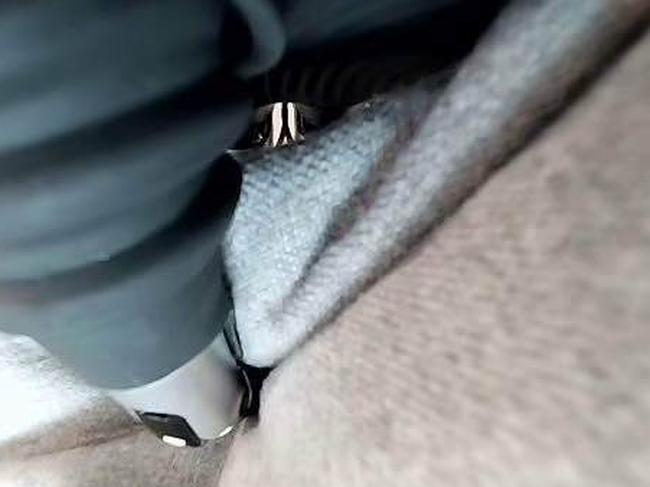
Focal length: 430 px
Estimate how far from the lens the point at column 414, row 118 is. Answer: I'd estimate 72 millimetres.
Looking at this photo, is the point at column 565, row 417 or the point at column 365, row 153 farther from where the picture was taken? Answer: The point at column 365, row 153 is further away.
distance the point at column 414, row 118 and the point at column 365, row 153 Answer: Roughly 9 millimetres in a straight line.
How much distance separates the camera from the point at column 319, row 177? Answer: 71 millimetres.
Judging by depth only, is the point at column 250, row 310 nearer to the viewer than the point at column 600, row 391? Answer: no
What's the distance from my viewpoint to the point at column 316, row 474? Answer: I'd estimate 63 millimetres.
I want to know how far the point at column 565, row 417 is from the point at column 600, row 391. Answer: About 4 millimetres, straight-line.
